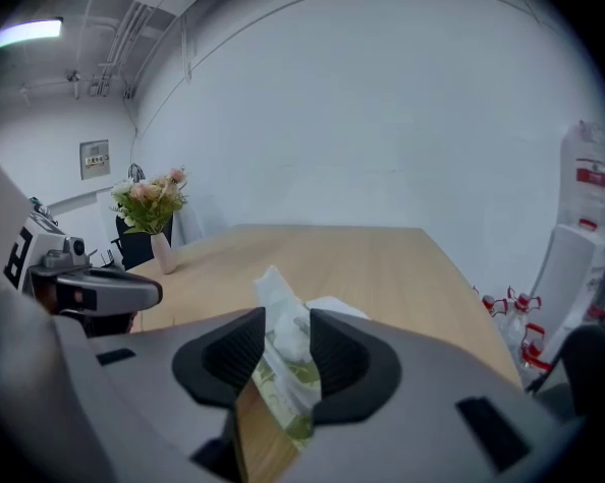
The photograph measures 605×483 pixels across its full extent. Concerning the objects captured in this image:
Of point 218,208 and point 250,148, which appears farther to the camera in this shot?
point 218,208

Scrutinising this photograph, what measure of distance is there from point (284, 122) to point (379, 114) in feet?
1.417

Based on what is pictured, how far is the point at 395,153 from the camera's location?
50.7cm

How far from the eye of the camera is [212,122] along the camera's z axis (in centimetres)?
78.0

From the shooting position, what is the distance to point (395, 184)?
1.801ft

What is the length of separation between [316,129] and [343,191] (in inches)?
12.15

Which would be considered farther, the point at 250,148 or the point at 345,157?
the point at 250,148

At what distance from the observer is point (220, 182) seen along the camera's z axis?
921 millimetres

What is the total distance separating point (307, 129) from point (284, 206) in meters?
0.395

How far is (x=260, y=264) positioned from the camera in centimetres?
40.8

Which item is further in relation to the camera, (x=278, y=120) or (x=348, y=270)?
(x=278, y=120)

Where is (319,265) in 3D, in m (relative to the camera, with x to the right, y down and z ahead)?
(0.042, 0.061, 0.378)

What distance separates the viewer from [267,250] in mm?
492

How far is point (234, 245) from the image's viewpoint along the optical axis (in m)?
0.563

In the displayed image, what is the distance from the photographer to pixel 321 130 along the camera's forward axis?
58.5 centimetres

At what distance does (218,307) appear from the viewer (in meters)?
0.257

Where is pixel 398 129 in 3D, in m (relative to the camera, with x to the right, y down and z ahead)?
(0.384, -0.432, 0.467)

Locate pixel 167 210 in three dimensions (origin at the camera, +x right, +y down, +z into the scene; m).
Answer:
(-0.362, -0.081, 0.323)

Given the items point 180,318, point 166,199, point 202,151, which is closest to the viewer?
point 180,318

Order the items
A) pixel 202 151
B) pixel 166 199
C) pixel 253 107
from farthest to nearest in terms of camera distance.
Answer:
pixel 202 151 → pixel 253 107 → pixel 166 199

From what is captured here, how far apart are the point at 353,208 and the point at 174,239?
2049 mm

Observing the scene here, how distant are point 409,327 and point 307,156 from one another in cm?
71.2

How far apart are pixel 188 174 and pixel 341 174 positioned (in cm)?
124.3
